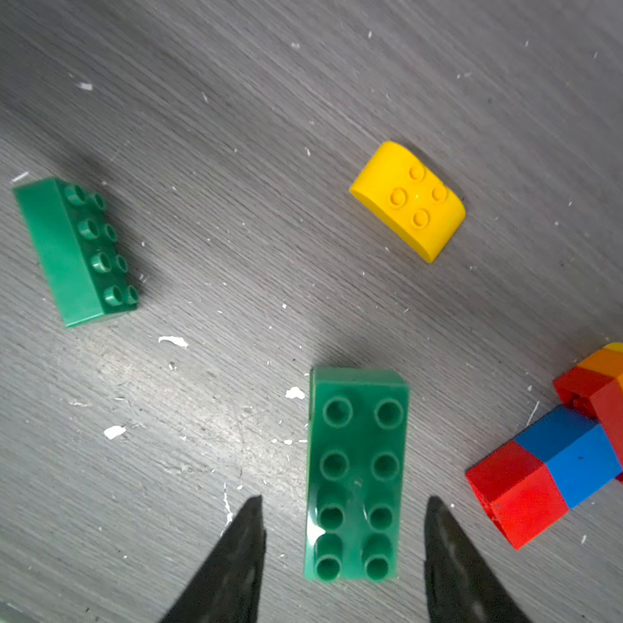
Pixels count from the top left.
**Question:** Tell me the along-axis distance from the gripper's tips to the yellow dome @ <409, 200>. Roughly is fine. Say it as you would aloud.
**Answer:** One hundred twenty-eight millimetres.

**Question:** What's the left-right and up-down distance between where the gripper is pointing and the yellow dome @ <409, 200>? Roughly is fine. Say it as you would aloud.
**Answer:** Twenty-nine millimetres to the right / fifty-six millimetres up.

